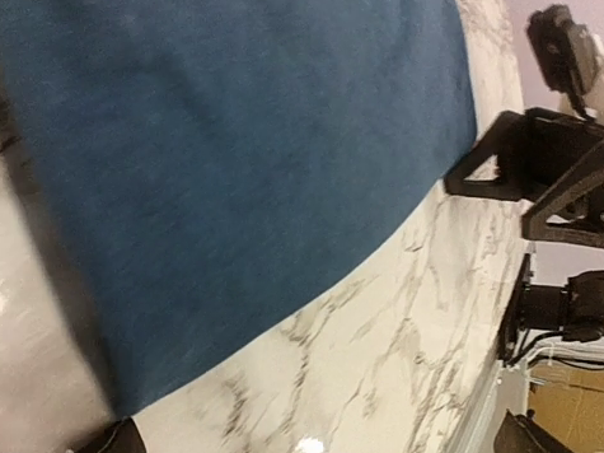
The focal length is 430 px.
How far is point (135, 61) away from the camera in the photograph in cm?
8.9

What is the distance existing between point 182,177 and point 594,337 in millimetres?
529

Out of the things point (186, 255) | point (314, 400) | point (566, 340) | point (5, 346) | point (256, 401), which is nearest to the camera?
point (5, 346)

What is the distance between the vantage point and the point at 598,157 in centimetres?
19.9

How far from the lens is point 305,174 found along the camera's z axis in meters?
0.14

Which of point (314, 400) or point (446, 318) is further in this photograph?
point (446, 318)

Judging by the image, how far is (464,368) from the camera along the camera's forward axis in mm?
332

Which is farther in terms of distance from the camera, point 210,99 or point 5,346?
point 210,99

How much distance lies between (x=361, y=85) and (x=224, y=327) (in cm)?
10.8

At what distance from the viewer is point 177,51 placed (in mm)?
96

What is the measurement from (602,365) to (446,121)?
0.72 meters

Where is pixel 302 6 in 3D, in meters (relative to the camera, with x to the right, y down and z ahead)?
(0.000, -0.074, 0.133)

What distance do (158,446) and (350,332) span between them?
0.326 ft

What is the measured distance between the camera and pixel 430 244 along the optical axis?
252 millimetres

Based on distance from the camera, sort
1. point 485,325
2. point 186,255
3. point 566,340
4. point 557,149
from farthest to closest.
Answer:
point 566,340, point 485,325, point 557,149, point 186,255

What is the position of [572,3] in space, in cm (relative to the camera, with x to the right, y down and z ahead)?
(40.6, -33.8, 49.7)

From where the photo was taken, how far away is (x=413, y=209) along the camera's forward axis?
0.23 m

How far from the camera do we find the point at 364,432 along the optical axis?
0.639ft

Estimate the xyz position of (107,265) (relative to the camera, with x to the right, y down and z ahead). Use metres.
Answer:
(-0.043, 0.008, 0.087)

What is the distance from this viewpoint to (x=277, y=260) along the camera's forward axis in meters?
0.13

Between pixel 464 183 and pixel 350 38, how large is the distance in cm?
15.6

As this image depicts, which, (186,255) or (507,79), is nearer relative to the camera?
(186,255)

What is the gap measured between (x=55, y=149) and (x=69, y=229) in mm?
17
